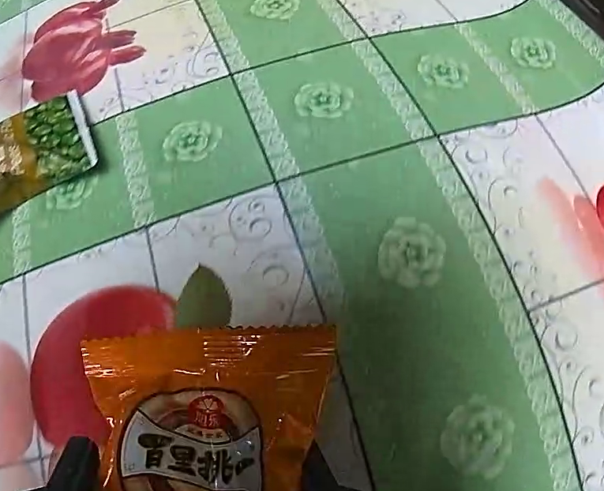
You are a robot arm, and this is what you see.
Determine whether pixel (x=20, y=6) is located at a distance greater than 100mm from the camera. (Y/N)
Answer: Y
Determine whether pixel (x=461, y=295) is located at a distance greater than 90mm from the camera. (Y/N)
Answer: Y
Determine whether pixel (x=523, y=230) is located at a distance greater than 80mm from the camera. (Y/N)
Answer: Y
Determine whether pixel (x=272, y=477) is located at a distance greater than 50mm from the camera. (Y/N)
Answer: Y
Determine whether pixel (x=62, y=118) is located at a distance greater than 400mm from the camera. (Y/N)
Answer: N
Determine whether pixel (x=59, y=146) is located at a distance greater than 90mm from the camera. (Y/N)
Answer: Y
